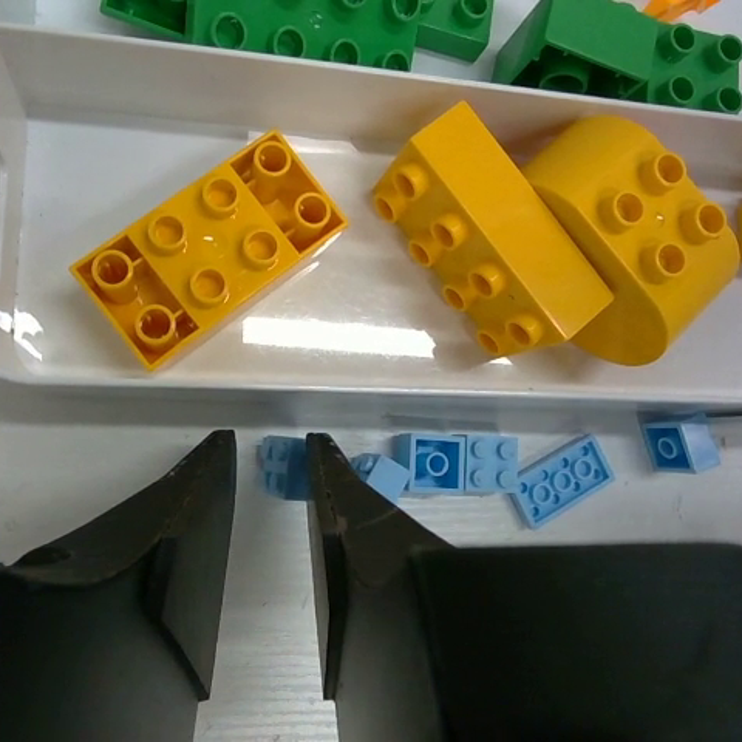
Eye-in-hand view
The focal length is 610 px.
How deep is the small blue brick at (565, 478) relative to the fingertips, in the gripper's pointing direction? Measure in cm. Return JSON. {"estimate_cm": 0.9}
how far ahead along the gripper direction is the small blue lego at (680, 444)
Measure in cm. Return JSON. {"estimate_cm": 1.5}
